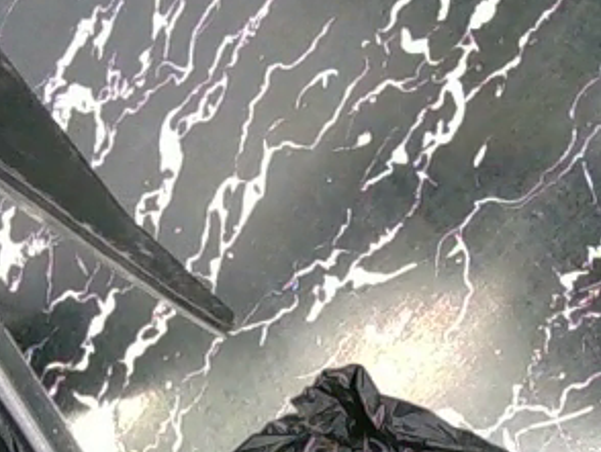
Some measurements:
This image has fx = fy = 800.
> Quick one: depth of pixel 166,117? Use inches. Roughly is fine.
18
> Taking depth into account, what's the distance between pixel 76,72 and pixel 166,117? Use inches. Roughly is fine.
3
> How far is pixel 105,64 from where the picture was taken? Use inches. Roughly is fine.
19
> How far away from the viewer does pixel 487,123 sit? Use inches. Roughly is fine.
14
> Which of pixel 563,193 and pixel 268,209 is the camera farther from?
pixel 268,209
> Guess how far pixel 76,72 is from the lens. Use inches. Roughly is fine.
20
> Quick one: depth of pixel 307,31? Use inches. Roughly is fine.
16
